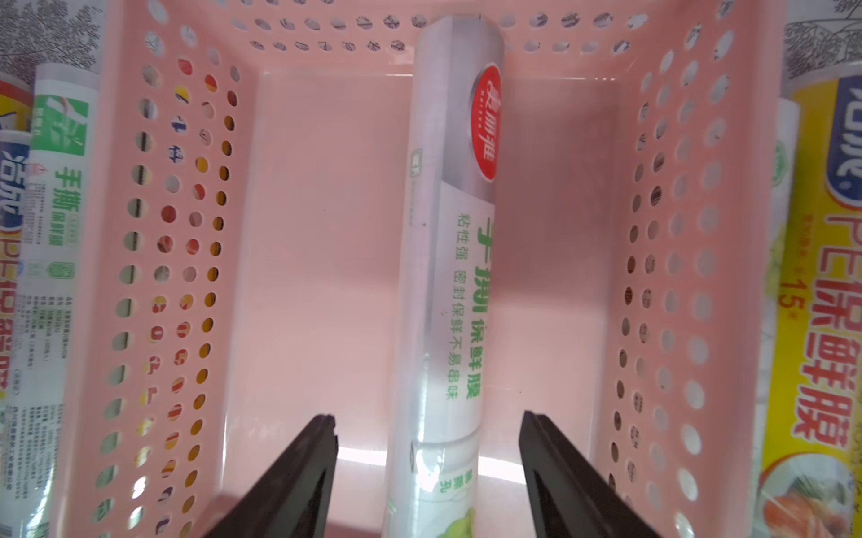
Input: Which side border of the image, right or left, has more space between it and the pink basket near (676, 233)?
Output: left
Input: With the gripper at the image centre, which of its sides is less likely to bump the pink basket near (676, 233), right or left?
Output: left
